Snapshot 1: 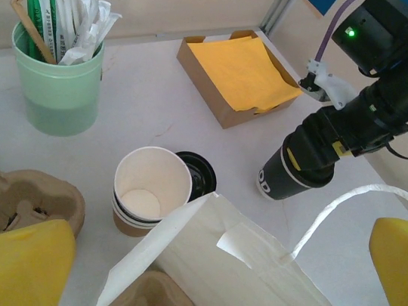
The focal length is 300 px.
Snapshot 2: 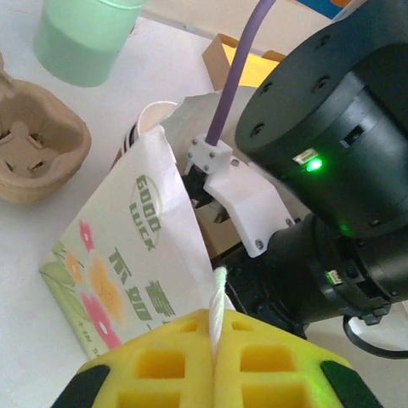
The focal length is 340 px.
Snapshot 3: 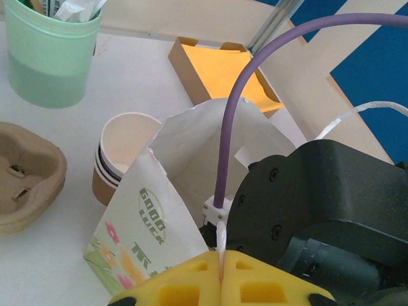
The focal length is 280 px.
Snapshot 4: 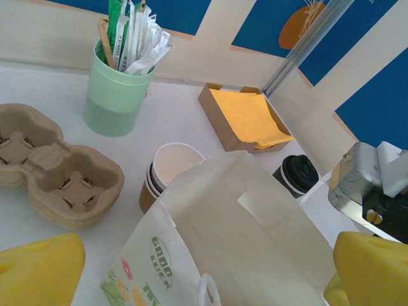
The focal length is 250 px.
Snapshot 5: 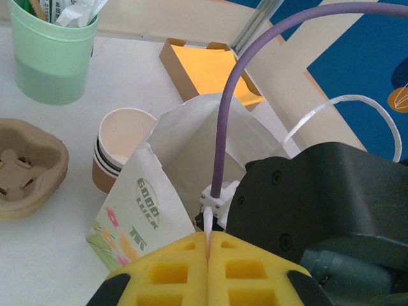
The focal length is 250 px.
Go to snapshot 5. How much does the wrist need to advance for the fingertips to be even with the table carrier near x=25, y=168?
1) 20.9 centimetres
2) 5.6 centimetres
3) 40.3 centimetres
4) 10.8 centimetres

1) 20.9 centimetres

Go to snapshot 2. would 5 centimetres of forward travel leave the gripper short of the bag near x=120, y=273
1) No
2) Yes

2) Yes

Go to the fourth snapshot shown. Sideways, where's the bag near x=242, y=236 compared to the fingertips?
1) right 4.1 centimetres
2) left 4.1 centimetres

1) right 4.1 centimetres

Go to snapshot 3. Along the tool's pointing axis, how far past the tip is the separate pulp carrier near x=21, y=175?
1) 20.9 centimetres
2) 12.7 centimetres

1) 20.9 centimetres

